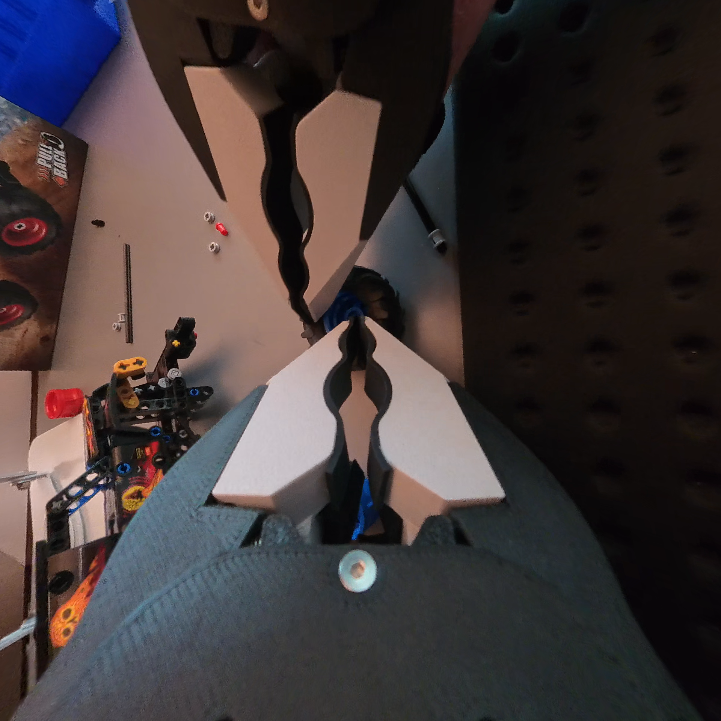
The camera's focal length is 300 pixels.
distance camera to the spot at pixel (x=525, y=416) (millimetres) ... 119
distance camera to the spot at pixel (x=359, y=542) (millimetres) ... 158
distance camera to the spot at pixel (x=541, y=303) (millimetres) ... 118
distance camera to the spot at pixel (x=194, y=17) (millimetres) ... 79
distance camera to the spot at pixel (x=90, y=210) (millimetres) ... 324
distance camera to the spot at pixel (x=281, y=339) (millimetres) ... 200
